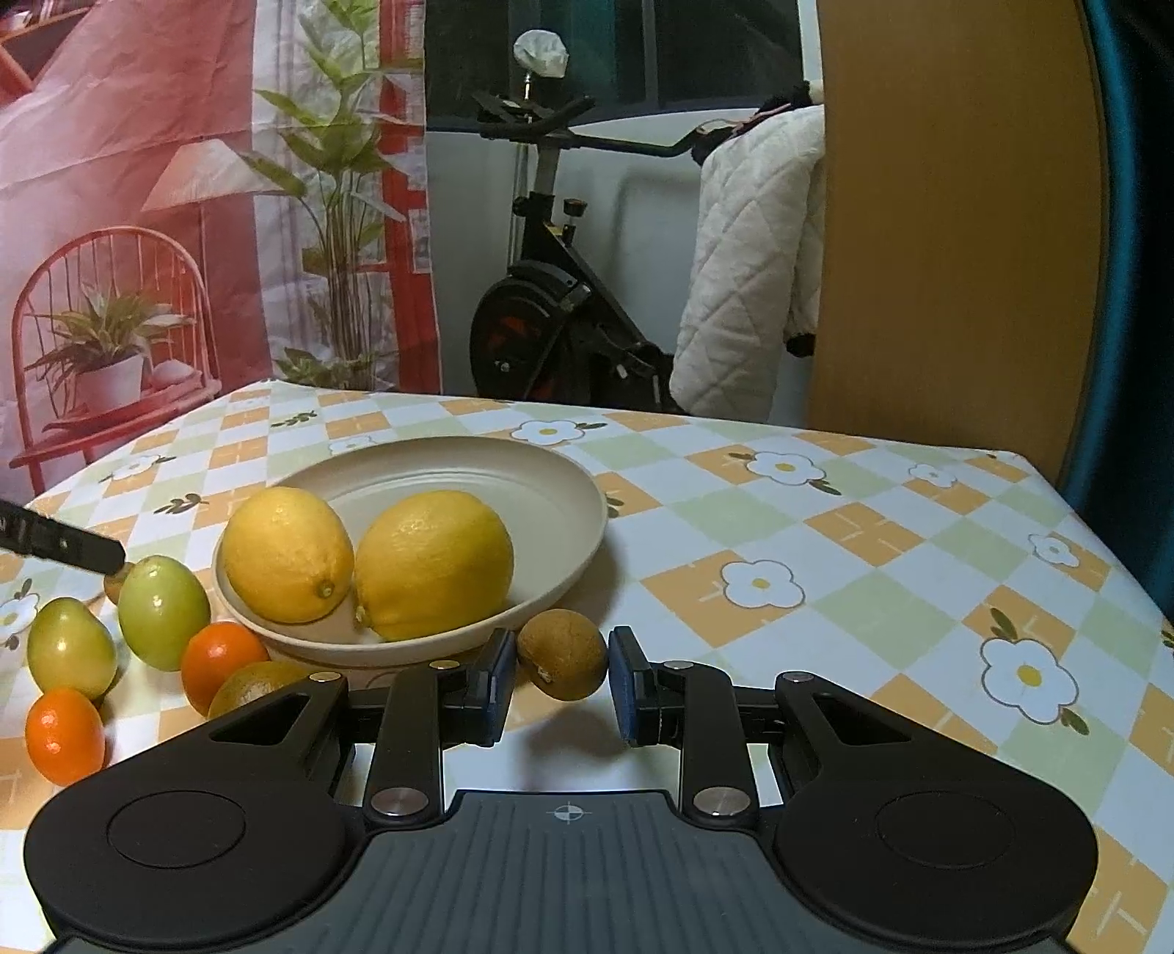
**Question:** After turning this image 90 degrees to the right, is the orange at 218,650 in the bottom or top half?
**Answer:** top

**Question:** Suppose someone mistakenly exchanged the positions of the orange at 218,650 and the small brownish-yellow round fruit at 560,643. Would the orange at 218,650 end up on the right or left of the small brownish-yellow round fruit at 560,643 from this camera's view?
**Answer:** right

